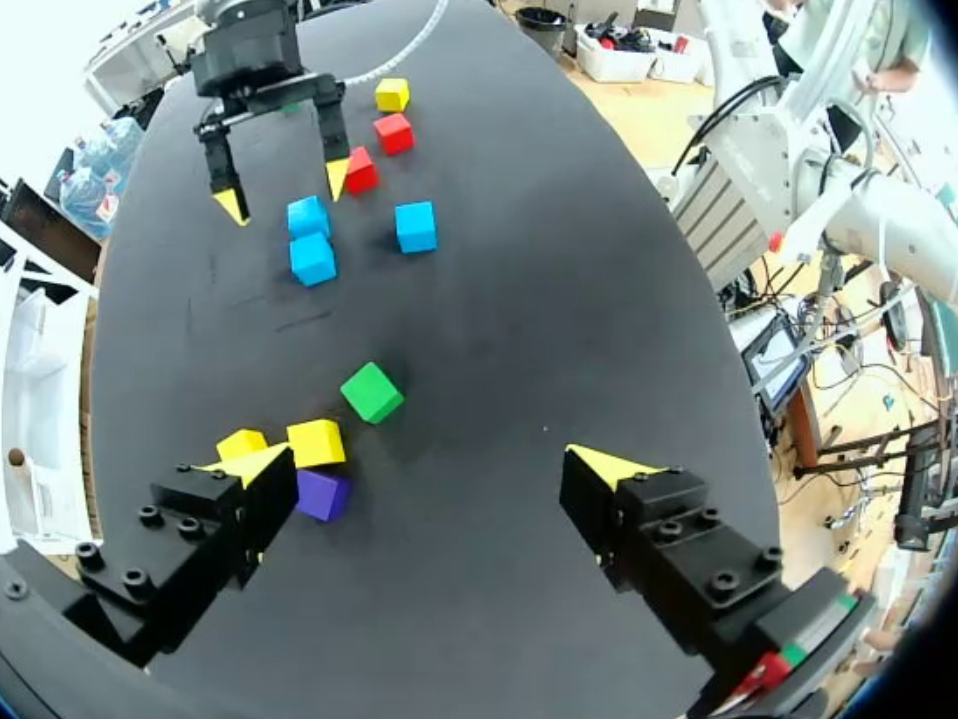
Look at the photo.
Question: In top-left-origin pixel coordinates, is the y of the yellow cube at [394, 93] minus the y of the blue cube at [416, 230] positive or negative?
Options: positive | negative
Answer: negative

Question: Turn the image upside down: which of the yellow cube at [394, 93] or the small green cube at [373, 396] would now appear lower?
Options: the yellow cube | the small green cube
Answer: the yellow cube

